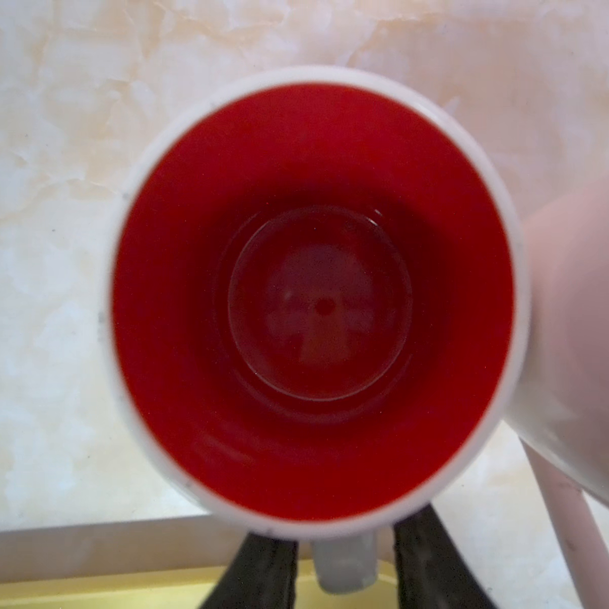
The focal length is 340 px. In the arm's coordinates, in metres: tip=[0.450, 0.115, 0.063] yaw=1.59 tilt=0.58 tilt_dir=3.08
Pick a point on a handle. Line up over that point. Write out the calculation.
Handle: at (334, 563)
Where the gripper would land: (340, 436)
Error right in the image ≈ -0.003 m
Error up in the image ≈ -0.007 m
Image right, in the arm's axes = (cos(yaw), sin(yaw)) = (cos(1.59), sin(1.59)) = (-0.019, 1.000)
Image up, in the arm's axes = (-sin(yaw), cos(yaw)) = (-1.000, -0.019)
Move = error right · image right + error up · image up = -0.003 · (-0.019, 1.000) + (-0.007) · (-1.000, -0.019) = (0.007, -0.003) m
Target = tip + move = (0.450, 0.115) + (0.007, -0.003) = (0.457, 0.112) m
Length of the move = √(0.007² + (-0.003)²) = 0.008 m
Lined up already (within 0.02 m)? 0.008 < 0.02, so yes
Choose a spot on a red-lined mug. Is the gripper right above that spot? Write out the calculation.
Red-lined mug: at (314, 318)
Where the gripper would land: (340, 436)
Error right in the image ≈ -0.011 m
Error up in the image ≈ 0.046 m
Image right, in the arm's axes = (cos(yaw), sin(yaw)) = (cos(1.59), sin(1.59)) = (-0.019, 1.000)
Image up, in the arm's axes = (-sin(yaw), cos(yaw)) = (-1.000, -0.019)
Move = error right · image right + error up · image up = -0.011 · (-0.019, 1.000) + 0.046 · (-1.000, -0.019) = (-0.046, -0.012) m
Target = tip + move = (0.450, 0.115) + (-0.046, -0.012) = (0.404, 0.103) m
Length of the move = √((-0.046)² + (-0.012)²) = 0.048 m
Lined up (within 0.02 m)? 0.048 ≥ 0.02, so no
